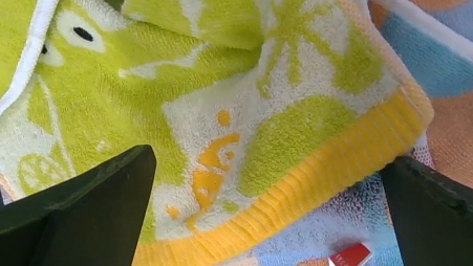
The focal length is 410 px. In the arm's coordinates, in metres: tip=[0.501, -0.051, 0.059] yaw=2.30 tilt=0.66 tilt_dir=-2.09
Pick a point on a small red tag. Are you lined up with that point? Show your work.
Small red tag: pixel (351, 258)
Spot straight below the gripper: (268, 158)
Error right in the picture ~ 0.032 m
Error up in the picture ~ -0.057 m
Picture right, in the arm's axes = (cos(yaw), sin(yaw)) = (cos(2.30), sin(2.30)) = (-0.666, 0.746)
Picture up, in the arm's axes = (-sin(yaw), cos(yaw)) = (-0.746, -0.666)
Move = error right * picture right + error up * picture up = 0.032 * (-0.666, 0.746) + (-0.057) * (-0.746, -0.666) = (0.021, 0.062) m
Target = tip + move = (0.501, -0.051) + (0.021, 0.062) = (0.522, 0.011) m
Distance to move = sqrt(0.021**2 + 0.062**2) = 0.065 m
Lined up (within 0.02 m)? 0.065 >= 0.02, so no
